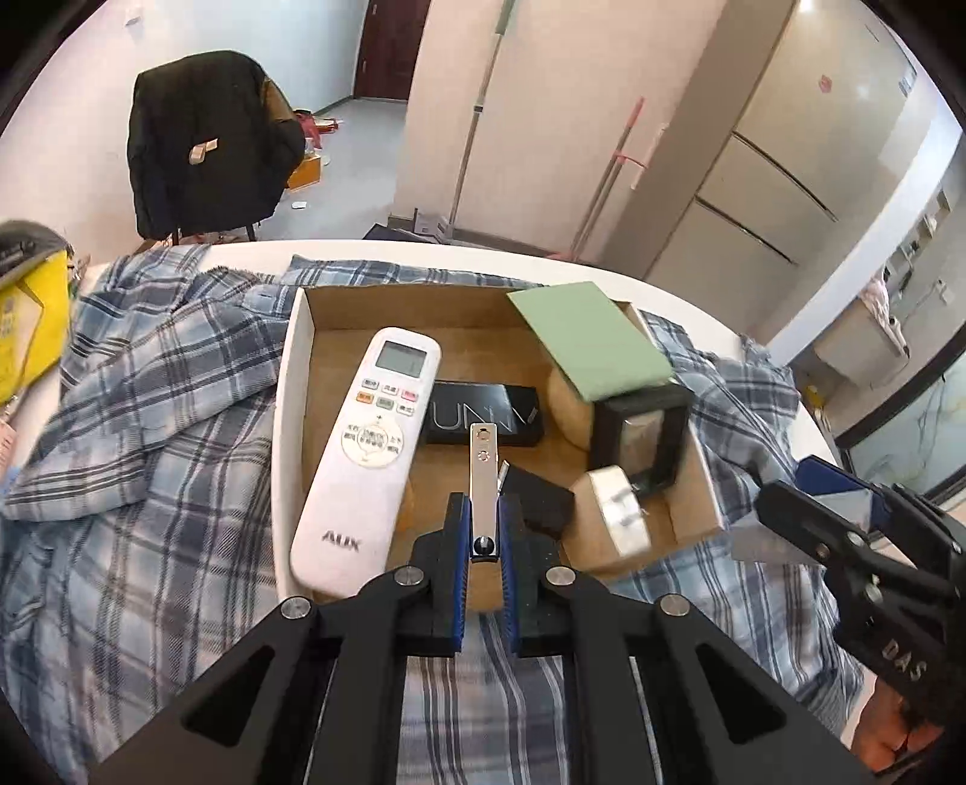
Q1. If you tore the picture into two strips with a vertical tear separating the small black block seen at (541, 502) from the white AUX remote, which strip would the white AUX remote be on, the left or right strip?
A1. left

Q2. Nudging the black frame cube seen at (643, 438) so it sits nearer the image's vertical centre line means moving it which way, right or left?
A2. left

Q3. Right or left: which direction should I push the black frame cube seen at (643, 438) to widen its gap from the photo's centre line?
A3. right

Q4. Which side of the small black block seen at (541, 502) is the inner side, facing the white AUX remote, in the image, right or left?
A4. left

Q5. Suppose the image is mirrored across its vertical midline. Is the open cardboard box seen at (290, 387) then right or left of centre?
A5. right

